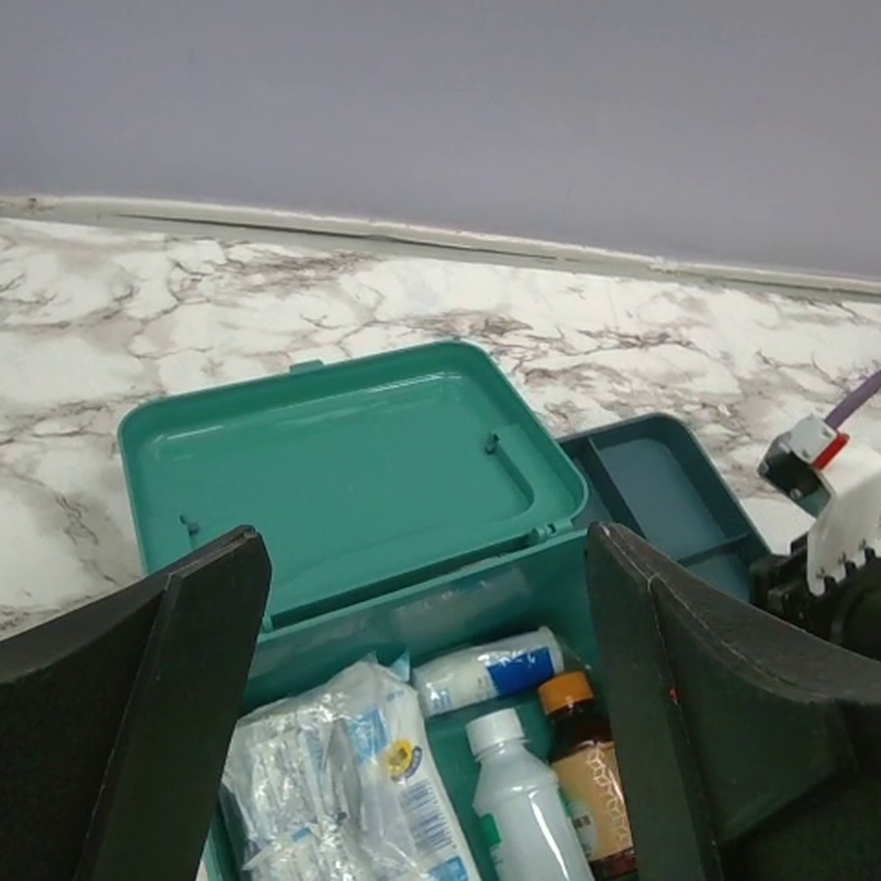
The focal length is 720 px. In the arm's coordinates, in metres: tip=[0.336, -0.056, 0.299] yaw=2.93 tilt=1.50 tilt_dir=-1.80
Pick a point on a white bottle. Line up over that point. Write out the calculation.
White bottle: at (529, 830)
Spot straight below the gripper: (358, 768)
Offset right in the picture ~ 0.075 m
Offset up in the picture ~ -0.024 m
Picture right, in the arm's axes = (cos(yaw), sin(yaw)) = (cos(2.93), sin(2.93)) = (-0.978, 0.210)
Picture up, in the arm's axes = (-sin(yaw), cos(yaw)) = (-0.210, -0.978)
Move = offset right * picture right + offset up * picture up = 0.075 * (-0.978, 0.210) + (-0.024) * (-0.210, -0.978) = (-0.068, 0.039) m
New position = tip + move = (0.336, -0.056) + (-0.068, 0.039) = (0.268, -0.017) m
Length of the move = sqrt((-0.068)**2 + 0.039**2) = 0.078 m
Already lined up (within 0.02 m)? 0.078 >= 0.02, so no
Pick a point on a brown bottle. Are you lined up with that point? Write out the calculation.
Brown bottle: at (582, 757)
Spot straight below the gripper: (358, 768)
Offset right in the picture ~ 0.108 m
Offset up in the picture ~ 0.011 m
Picture right, in the arm's axes = (cos(yaw), sin(yaw)) = (cos(2.93), sin(2.93)) = (-0.978, 0.210)
Picture up, in the arm's axes = (-sin(yaw), cos(yaw)) = (-0.210, -0.978)
Move = offset right * picture right + offset up * picture up = 0.108 * (-0.978, 0.210) + 0.011 * (-0.210, -0.978) = (-0.108, 0.012) m
New position = tip + move = (0.336, -0.056) + (-0.108, 0.012) = (0.228, -0.044) m
Length of the move = sqrt((-0.108)**2 + 0.012**2) = 0.109 m
Lined up (within 0.02 m)? 0.109 >= 0.02, so no
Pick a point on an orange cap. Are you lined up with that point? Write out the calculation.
Orange cap: at (569, 689)
Spot straight below the gripper: (358, 768)
Offset right in the picture ~ 0.108 m
Offset up in the picture ~ 0.047 m
Picture right, in the arm's axes = (cos(yaw), sin(yaw)) = (cos(2.93), sin(2.93)) = (-0.978, 0.210)
Picture up, in the arm's axes = (-sin(yaw), cos(yaw)) = (-0.210, -0.978)
Move = offset right * picture right + offset up * picture up = 0.108 * (-0.978, 0.210) + 0.047 * (-0.210, -0.978) = (-0.115, -0.023) m
New position = tip + move = (0.336, -0.056) + (-0.115, -0.023) = (0.221, -0.079) m
Length of the move = sqrt((-0.115)**2 + (-0.023)**2) = 0.117 m
Lined up (within 0.02 m)? 0.117 >= 0.02, so no
